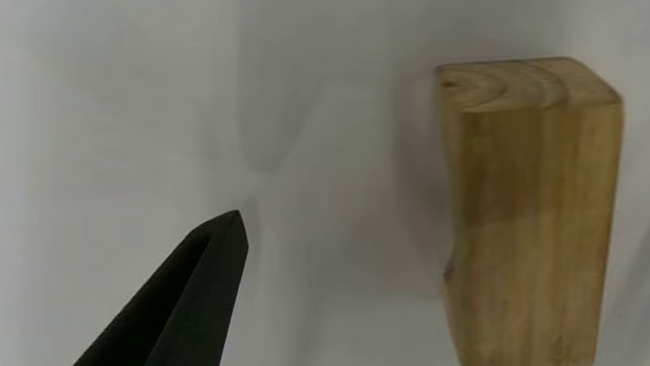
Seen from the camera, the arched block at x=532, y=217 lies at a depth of 11 cm.
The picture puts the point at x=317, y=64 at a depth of 13 cm.
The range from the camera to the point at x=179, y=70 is 13 cm.
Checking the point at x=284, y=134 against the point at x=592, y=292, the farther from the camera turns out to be the point at x=284, y=134.
